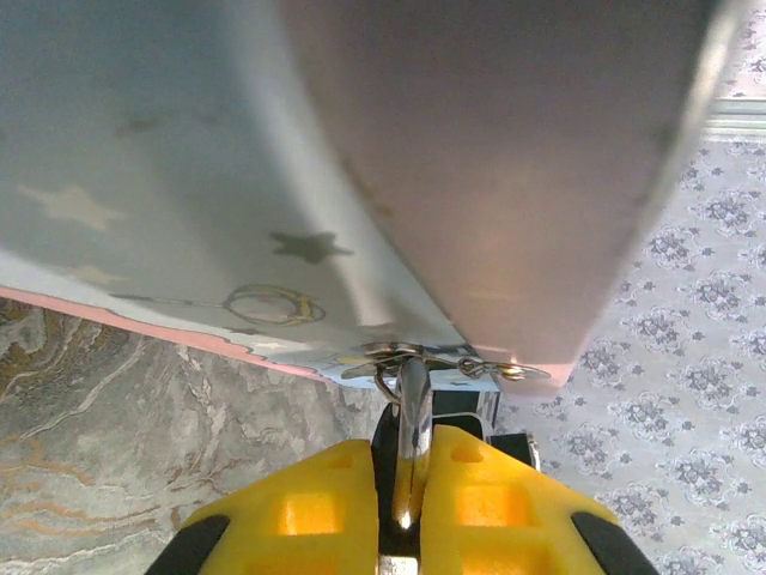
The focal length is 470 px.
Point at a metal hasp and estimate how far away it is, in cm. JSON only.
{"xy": [415, 400], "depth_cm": 7.5}
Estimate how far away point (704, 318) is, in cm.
60.9
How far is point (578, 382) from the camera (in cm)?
63.8
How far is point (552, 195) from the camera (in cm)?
4.4
